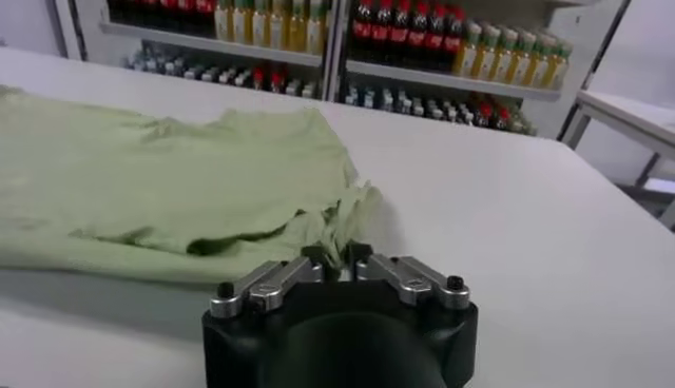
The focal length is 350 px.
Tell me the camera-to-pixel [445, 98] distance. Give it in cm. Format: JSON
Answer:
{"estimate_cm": 166.5}
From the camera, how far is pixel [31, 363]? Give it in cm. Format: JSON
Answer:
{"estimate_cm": 20.3}
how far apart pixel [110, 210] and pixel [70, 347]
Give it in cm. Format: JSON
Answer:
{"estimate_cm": 13.3}
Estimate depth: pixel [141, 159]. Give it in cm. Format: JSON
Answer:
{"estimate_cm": 39.1}
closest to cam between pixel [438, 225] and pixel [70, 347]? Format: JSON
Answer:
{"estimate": "pixel [70, 347]"}
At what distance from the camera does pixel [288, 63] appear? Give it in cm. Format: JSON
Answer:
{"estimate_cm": 159.8}
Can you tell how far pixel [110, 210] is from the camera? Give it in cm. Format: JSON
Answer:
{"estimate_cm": 31.0}
